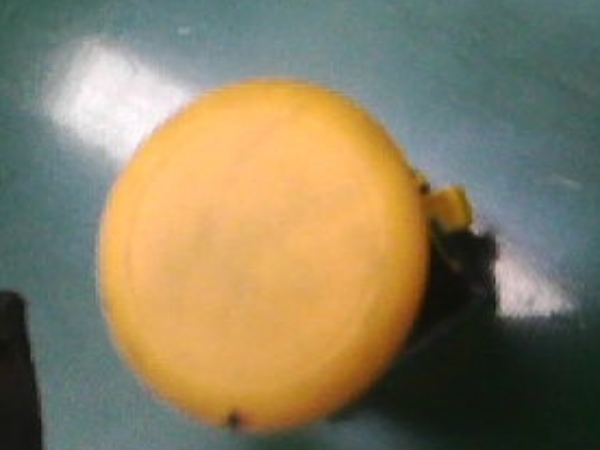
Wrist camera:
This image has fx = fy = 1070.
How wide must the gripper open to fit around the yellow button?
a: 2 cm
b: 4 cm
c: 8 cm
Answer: b
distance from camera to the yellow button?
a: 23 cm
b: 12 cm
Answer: b
